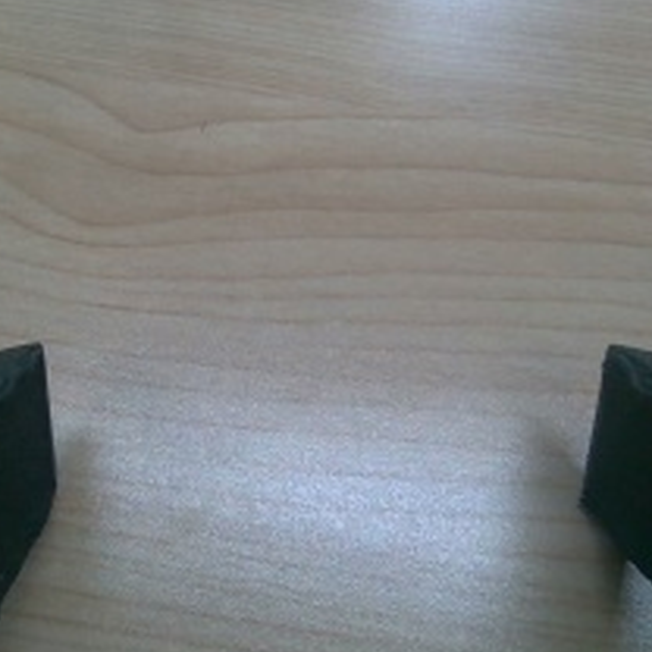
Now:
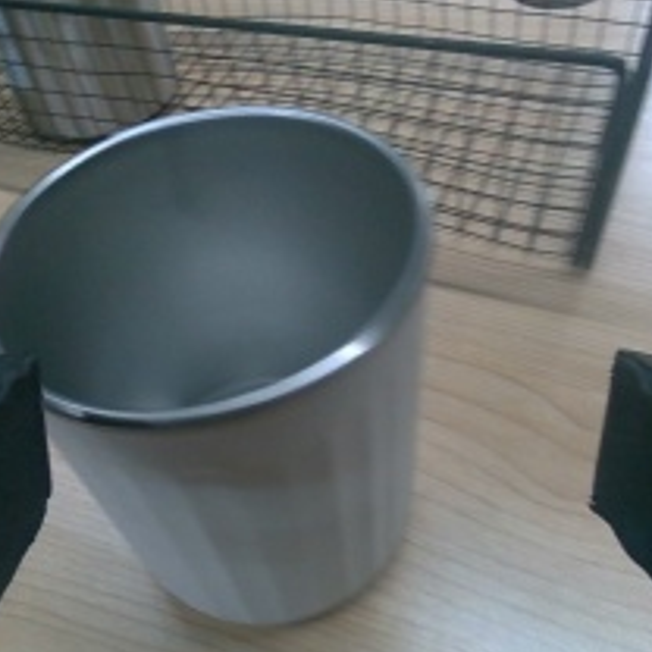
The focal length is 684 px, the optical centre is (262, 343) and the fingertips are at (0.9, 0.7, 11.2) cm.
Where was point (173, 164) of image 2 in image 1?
out of view
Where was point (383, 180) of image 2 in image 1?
out of view
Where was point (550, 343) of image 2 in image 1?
[108, 27]
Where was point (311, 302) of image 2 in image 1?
out of view
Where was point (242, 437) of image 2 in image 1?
out of view
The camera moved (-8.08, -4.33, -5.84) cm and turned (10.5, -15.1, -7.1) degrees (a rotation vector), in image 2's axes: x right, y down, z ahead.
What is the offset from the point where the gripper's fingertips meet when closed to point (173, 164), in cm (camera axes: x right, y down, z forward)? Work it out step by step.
Same point in image 1: out of view, so can't triangulate
Depth ≈ 15.9 cm
Right of the camera = (x - centre x) · depth / focal length = (173 - 262) · 15.9 / 684 = -2.1 cm
Down from the camera = (y - centre y) · depth / focal length = (164 - 343) · 15.9 / 684 = -4.2 cm
From the fingertips = (right, down, depth) - fingertips = (-2.1, -4.2, 15.9) - (0.9, 0.7, 11.2) = (-3.0, -4.9, 4.7) cm
Between the fingers? no
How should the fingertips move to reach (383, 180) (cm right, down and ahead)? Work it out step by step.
Same point in image 1: out of view, so can't triangulate
Depth ≈ 13.8 cm
Right of the camera = (x - centre x) · depth / focal length = (383 - 262) · 13.8 / 684 = 2.4 cm
Down from the camera = (y - centre y) · depth / focal length = (180 - 343) · 13.8 / 684 = -3.3 cm
From the fingertips = (right, down, depth) - fingertips = (2.4, -3.3, 13.8) - (0.9, 0.7, 11.2) = (1.5, -4.0, 2.6) cm
Between the fingers? no
